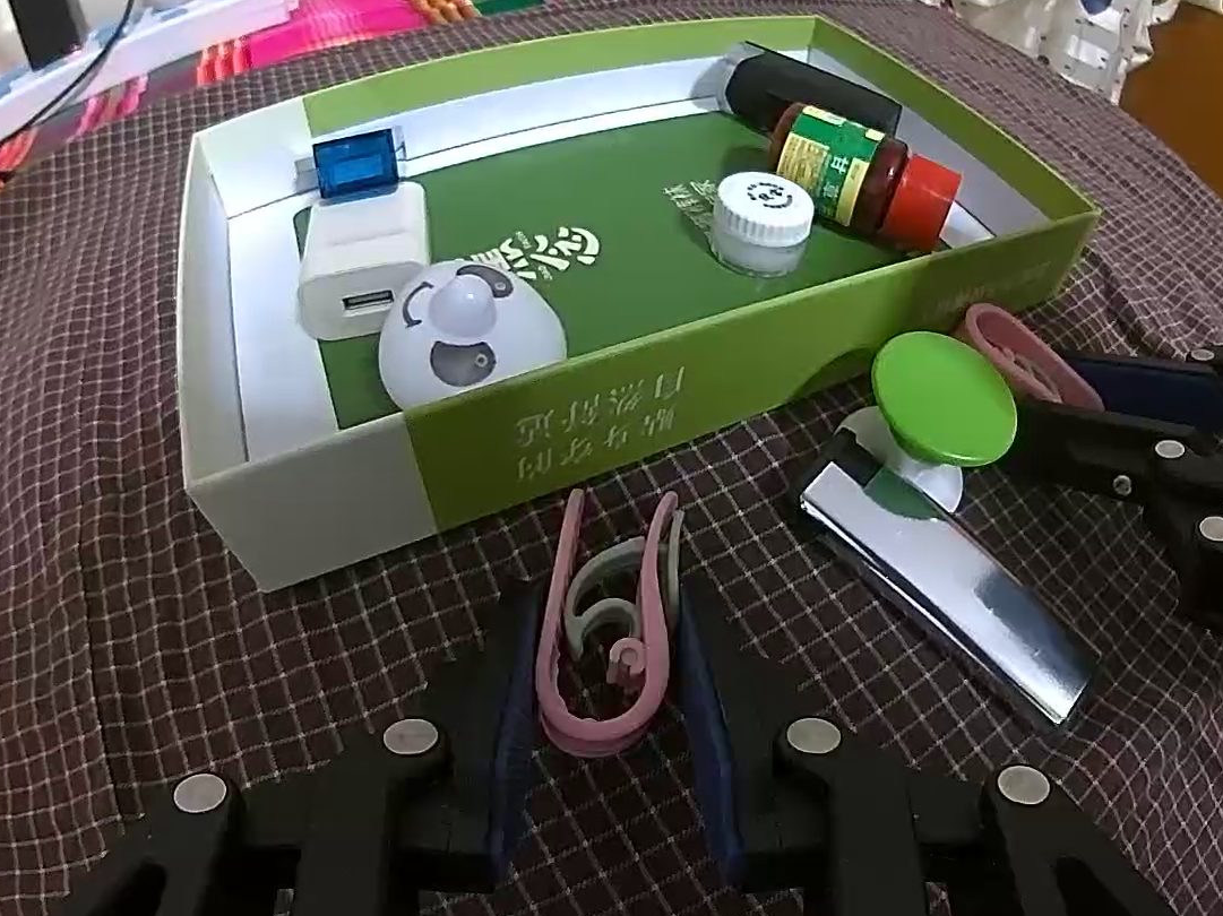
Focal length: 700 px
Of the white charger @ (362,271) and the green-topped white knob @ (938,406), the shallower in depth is the green-topped white knob.
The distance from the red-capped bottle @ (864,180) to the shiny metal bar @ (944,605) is twelve centimetres.
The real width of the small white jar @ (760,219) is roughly three centimetres.
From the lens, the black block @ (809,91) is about twenty-one centimetres away.
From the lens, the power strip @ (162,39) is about thirty centimetres away.
